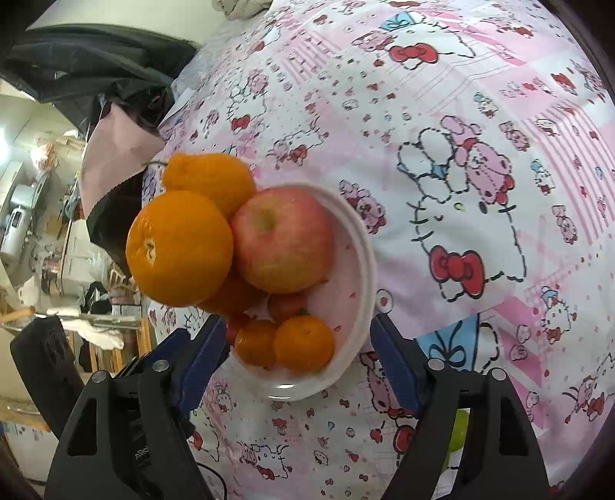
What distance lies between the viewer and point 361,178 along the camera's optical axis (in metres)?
0.19

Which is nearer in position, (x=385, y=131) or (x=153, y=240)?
(x=153, y=240)

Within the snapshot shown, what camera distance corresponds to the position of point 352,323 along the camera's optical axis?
16.7cm

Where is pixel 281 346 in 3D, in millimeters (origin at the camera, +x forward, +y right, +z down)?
(164, -12, 66)

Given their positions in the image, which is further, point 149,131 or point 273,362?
point 149,131

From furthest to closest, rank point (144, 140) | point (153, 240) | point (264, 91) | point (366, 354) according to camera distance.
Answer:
point (144, 140), point (264, 91), point (366, 354), point (153, 240)

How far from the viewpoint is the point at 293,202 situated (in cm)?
16.1

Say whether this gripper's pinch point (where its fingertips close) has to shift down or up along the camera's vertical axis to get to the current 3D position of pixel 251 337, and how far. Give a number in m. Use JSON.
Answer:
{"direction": "down", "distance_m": 0.032}

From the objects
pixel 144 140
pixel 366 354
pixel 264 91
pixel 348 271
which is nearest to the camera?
pixel 366 354

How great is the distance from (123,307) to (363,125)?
7.421 ft

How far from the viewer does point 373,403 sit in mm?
151

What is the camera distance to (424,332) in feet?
0.47

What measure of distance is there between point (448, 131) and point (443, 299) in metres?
0.13

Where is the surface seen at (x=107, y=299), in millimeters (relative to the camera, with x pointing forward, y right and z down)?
(1710, -1829, 417)

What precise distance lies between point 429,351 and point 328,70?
1.039 feet

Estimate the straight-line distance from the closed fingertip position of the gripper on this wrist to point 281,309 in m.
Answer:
0.06

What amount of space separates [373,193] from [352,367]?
140mm

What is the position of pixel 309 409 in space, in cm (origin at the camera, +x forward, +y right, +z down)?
(17.9, 1.1, 13.7)

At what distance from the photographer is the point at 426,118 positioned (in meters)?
0.15

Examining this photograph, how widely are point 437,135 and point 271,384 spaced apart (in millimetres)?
251

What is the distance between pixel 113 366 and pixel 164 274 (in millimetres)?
1963

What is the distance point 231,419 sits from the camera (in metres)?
0.23

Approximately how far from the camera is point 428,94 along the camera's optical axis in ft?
0.49

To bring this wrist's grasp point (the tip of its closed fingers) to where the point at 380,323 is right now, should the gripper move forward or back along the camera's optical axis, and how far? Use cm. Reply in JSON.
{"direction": "back", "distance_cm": 2.6}

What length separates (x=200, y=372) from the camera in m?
0.08

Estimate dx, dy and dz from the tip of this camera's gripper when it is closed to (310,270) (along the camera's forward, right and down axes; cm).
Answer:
(3.3, 0.8, -2.6)

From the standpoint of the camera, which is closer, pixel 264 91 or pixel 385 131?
pixel 385 131
